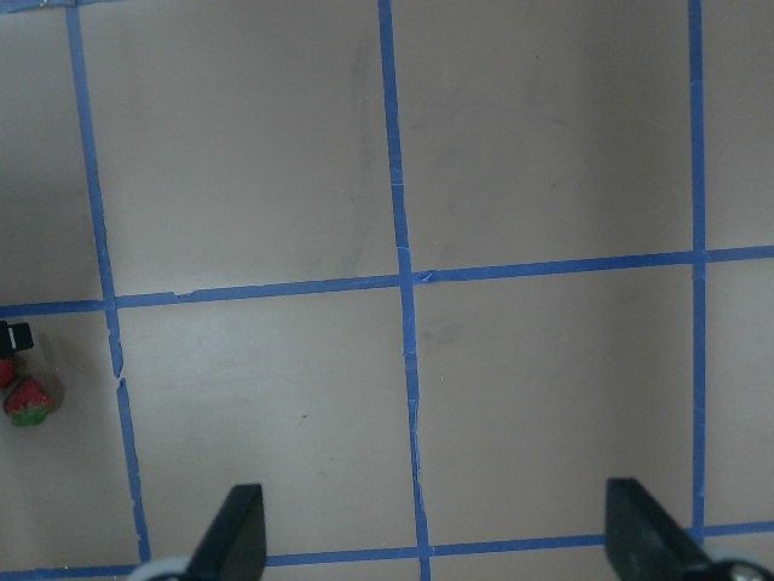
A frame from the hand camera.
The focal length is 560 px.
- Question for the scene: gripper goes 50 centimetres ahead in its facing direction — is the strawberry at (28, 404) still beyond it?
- no
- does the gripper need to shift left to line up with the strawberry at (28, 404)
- yes
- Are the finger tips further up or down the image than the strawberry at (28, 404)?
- down
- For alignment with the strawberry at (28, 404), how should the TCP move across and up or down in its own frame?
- 30.4 centimetres to the left, 6.2 centimetres down
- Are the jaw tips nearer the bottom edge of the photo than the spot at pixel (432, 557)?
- no
